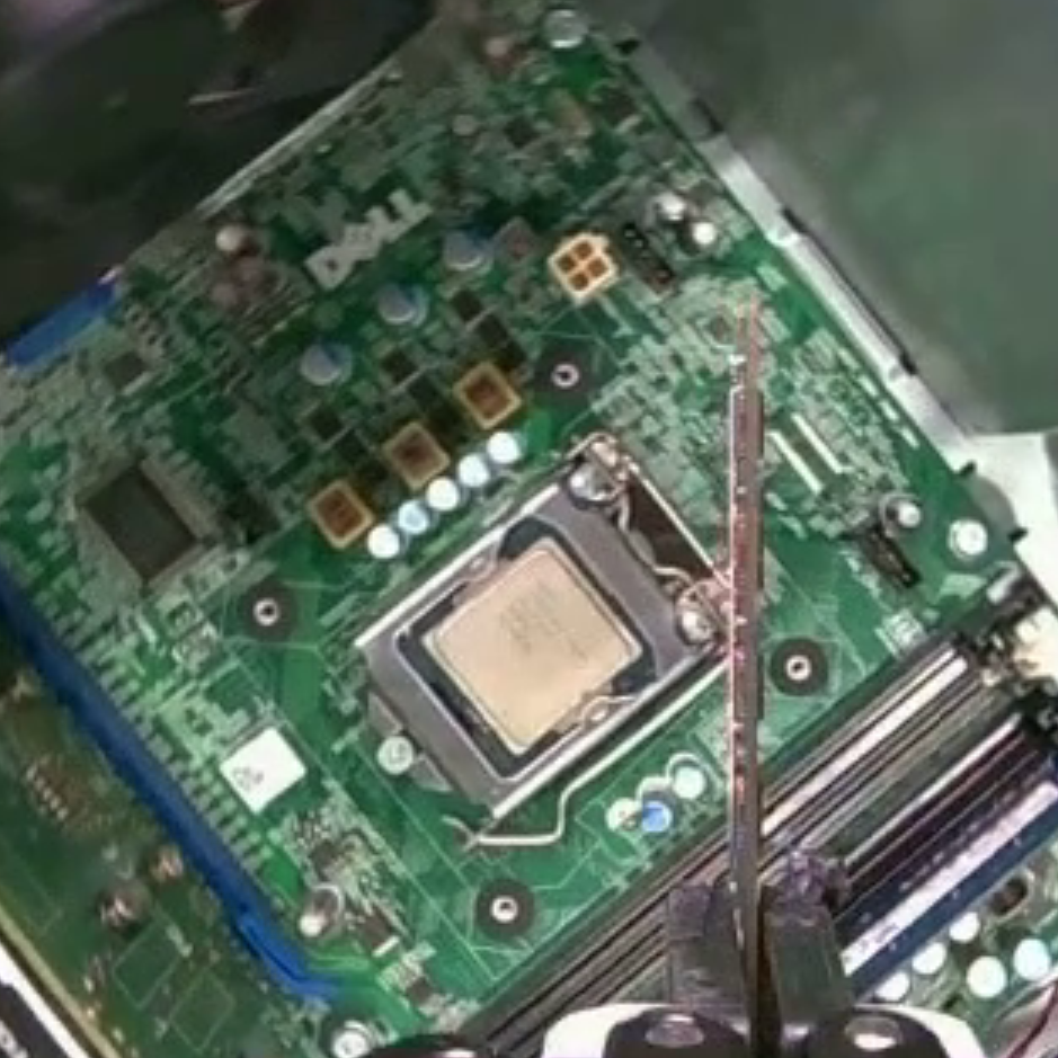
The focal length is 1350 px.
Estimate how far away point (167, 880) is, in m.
0.24
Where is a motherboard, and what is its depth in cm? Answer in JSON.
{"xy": [231, 670], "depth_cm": 26.4}
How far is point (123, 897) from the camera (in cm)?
21.6
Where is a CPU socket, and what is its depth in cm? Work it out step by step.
Pixel: (559, 633)
Opposite edges: (420, 752), (682, 528)
Size in the image = sqrt((682 - 420)**2 + (752 - 528)**2) = 345 px
Actual size ~ 6.7 cm
Depth = focal length * actual size / size in the image = 1350 * 6.7 / 345 = 26.2 cm
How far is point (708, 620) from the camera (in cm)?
26.9
